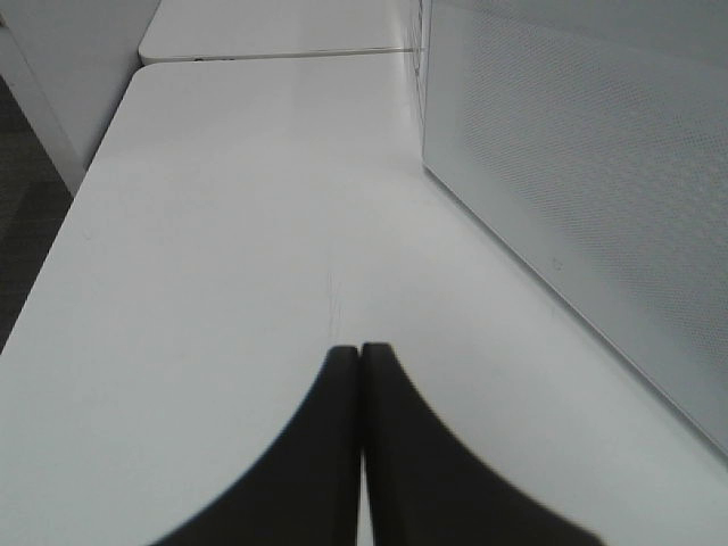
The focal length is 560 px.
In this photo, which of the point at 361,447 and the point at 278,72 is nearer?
the point at 361,447

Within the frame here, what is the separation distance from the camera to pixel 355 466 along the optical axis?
93 millimetres

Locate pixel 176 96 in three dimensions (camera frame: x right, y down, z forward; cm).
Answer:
(-21.4, -17.6, 65.5)

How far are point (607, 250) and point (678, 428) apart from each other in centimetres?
12.1

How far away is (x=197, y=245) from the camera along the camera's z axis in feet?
1.60

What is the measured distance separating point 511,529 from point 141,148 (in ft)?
1.97

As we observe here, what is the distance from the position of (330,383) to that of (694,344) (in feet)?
0.98

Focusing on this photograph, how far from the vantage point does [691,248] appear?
0.30 meters

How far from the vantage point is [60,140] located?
55.5 centimetres

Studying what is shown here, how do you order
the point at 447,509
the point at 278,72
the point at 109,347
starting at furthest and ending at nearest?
the point at 278,72
the point at 109,347
the point at 447,509

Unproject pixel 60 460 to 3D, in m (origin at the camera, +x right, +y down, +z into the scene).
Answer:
(-0.193, 0.136, 0.363)

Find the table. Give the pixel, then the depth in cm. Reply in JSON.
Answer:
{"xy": [229, 286], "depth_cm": 45.5}

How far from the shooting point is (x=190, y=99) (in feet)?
2.12

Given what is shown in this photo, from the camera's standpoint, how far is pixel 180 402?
15.22 inches

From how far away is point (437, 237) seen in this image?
479 mm

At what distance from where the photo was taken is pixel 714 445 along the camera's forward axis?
1.147ft

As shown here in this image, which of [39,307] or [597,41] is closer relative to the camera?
[597,41]

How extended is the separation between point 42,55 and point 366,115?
31.1 centimetres
